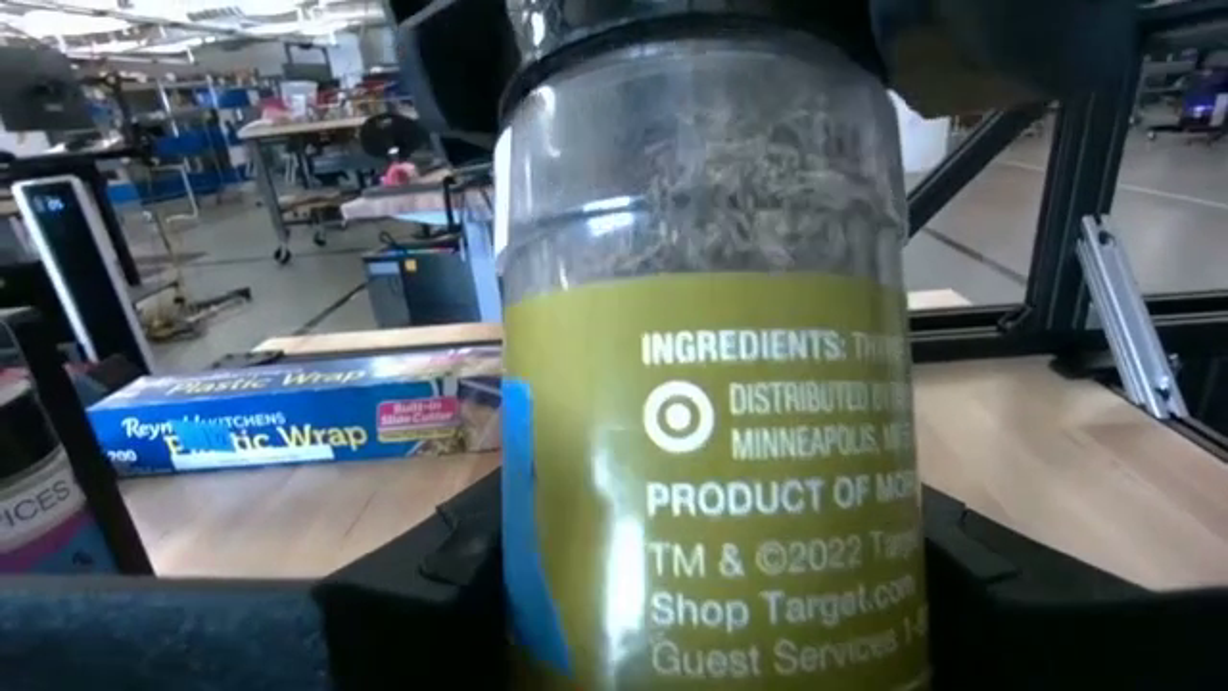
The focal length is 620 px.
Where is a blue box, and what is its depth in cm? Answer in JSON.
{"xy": [390, 405], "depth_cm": 42.9}
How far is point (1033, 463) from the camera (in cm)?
36.8
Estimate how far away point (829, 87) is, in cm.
6.7
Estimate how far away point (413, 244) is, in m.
2.29
